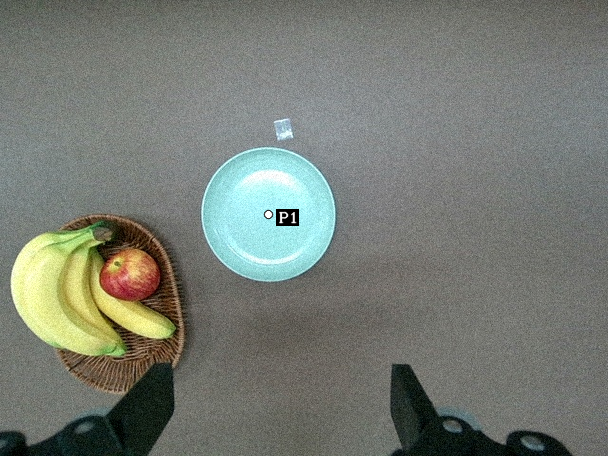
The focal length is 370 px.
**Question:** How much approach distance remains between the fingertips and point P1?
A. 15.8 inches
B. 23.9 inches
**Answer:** A. 15.8 inches

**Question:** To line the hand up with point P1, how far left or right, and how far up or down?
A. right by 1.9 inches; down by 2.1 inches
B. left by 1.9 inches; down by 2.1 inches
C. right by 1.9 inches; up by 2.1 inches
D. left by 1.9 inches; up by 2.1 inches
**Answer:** D. left by 1.9 inches; up by 2.1 inches

